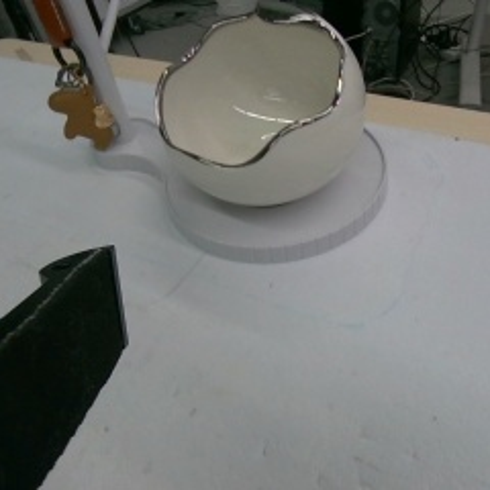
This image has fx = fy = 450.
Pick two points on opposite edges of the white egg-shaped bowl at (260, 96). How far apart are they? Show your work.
Physical size ≈ 13.0 cm
Edges: (158, 110), (362, 110)
Size in the image = 362 − 158 = 204 px
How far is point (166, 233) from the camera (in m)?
0.317
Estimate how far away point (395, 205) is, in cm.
31.6
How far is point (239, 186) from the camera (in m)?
0.261
